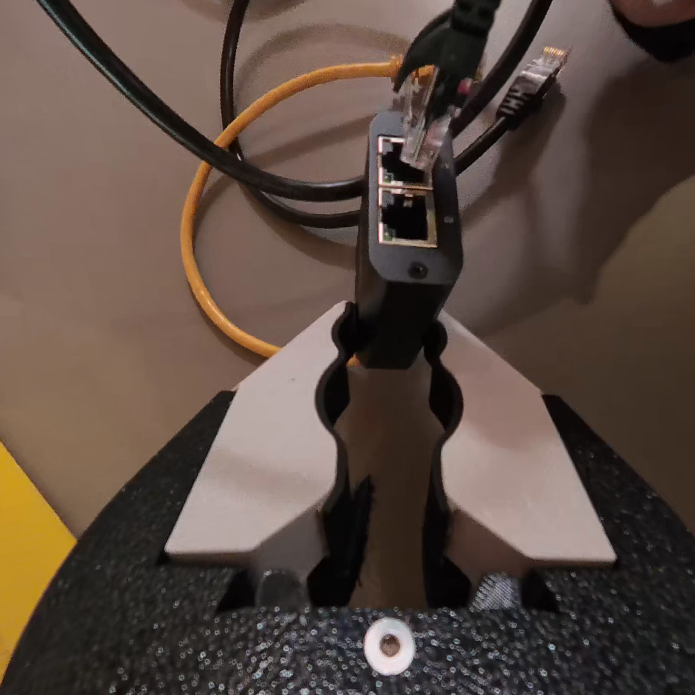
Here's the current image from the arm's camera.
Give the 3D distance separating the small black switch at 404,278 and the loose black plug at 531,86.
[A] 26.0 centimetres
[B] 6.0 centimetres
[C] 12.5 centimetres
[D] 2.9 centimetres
[C] 12.5 centimetres
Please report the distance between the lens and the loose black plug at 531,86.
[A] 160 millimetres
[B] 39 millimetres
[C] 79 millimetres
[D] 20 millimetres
[A] 160 millimetres
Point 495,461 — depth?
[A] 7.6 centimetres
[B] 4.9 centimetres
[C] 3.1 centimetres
[A] 7.6 centimetres
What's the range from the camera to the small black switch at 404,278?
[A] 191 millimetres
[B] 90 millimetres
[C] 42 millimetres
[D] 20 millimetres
[B] 90 millimetres
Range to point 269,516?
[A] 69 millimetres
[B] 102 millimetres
[A] 69 millimetres
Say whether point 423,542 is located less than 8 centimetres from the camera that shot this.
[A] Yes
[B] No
[B] No
